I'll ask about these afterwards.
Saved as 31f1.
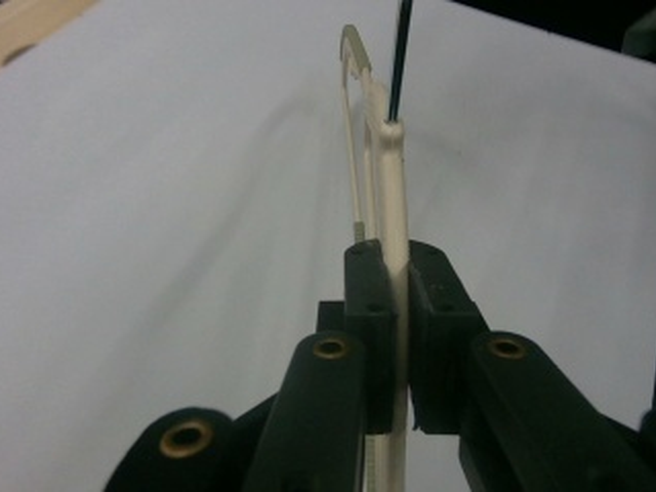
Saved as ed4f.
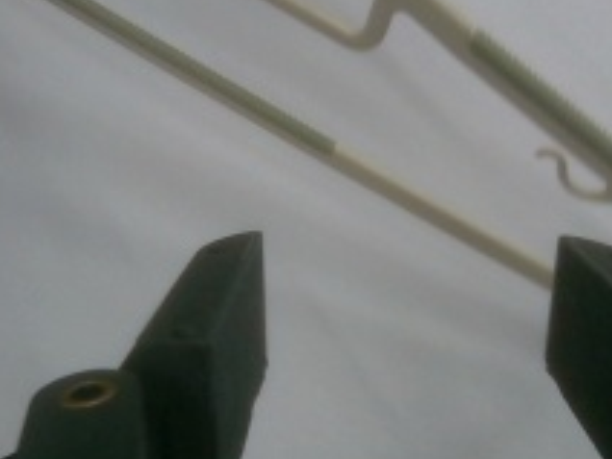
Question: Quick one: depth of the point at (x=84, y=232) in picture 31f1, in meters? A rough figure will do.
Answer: 0.28 metres

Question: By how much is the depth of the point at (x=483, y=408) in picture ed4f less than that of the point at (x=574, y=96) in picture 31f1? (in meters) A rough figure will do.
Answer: 0.13 metres

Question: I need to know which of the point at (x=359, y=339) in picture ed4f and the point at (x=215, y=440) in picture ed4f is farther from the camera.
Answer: the point at (x=359, y=339) in picture ed4f

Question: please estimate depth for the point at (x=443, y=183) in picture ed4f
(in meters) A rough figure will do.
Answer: 0.29 metres

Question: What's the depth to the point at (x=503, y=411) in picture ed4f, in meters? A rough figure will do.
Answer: 0.24 metres

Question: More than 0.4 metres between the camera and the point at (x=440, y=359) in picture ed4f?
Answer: no

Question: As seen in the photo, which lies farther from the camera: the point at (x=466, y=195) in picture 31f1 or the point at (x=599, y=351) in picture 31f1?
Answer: the point at (x=466, y=195) in picture 31f1

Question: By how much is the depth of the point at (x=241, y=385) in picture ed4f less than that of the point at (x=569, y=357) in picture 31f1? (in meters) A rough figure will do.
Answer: 0.17 metres

